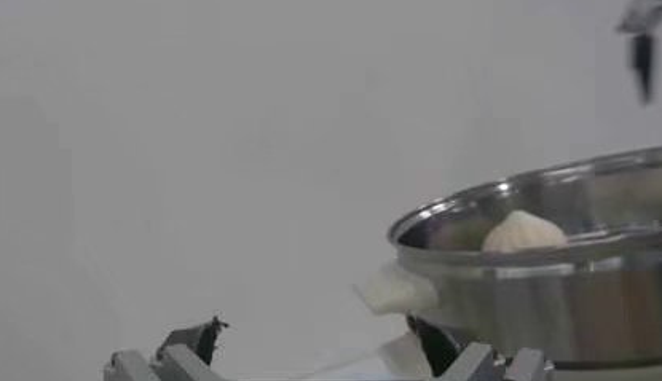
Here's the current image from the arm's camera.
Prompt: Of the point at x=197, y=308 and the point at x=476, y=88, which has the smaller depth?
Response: point at x=197, y=308

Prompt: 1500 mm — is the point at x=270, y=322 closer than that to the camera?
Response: yes

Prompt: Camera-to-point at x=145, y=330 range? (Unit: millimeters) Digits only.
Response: 637

